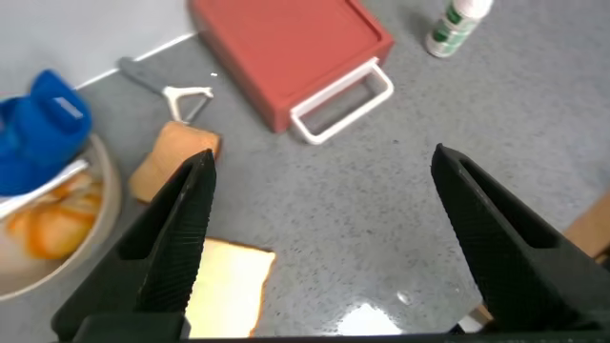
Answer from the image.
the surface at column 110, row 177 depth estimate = 316 mm
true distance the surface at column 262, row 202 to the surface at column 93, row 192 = 203 mm
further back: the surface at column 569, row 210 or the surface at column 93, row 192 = The surface at column 569, row 210
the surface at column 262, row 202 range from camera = 417 mm
